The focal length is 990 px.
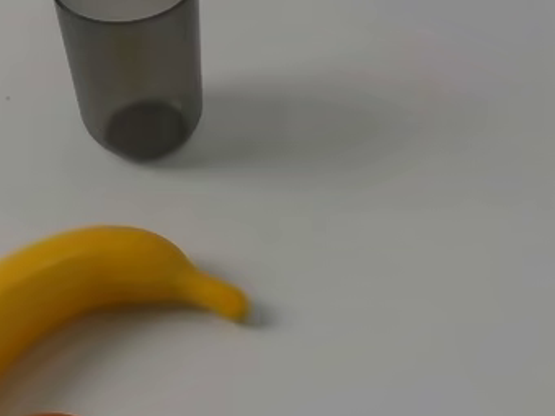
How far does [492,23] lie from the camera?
57.0 cm

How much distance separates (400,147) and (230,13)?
13.7 cm

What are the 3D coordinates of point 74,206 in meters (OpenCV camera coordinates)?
(-0.098, -0.001, 0.476)

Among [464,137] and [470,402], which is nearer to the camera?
[470,402]

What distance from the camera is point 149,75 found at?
17.72 inches

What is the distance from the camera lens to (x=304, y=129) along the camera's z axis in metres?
0.512

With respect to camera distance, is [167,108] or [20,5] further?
[20,5]

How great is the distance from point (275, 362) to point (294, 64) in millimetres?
188

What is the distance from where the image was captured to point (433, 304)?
446mm

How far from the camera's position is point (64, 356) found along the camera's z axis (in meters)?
0.421

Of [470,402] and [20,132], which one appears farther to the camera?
[20,132]

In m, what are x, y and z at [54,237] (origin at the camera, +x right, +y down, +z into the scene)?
(-0.096, 0.013, 0.422)

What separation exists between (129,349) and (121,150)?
0.364 feet

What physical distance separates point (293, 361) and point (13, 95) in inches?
8.56

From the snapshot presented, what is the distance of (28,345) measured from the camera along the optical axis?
41.7 centimetres

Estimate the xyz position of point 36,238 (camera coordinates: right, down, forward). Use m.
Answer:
(-0.113, 0.015, 0.462)

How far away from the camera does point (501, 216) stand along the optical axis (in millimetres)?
480

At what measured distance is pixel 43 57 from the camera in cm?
54.4

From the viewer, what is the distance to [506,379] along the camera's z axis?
42.4 centimetres

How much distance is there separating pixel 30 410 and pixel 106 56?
0.156m

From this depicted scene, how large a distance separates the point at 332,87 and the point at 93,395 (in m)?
0.215
